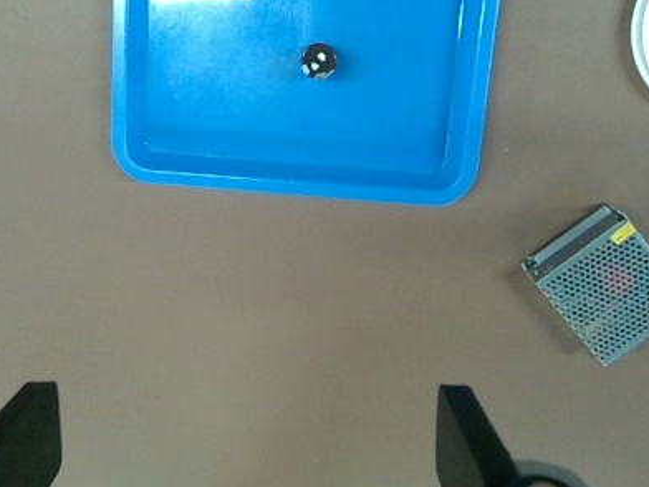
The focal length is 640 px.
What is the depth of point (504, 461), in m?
0.117
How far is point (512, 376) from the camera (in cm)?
64.8
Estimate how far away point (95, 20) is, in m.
0.596
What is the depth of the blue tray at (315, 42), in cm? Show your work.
Physical span ~ 33.3 cm
Endpoints: (115, 31), (490, 53)
Apparent span = sqrt((490 - 115)**2 + (53 - 31)**2) = 376 px
Distance from the camera = focal length * physical span / apparent span = 640 * 33.3 / 376 = 56.7 cm
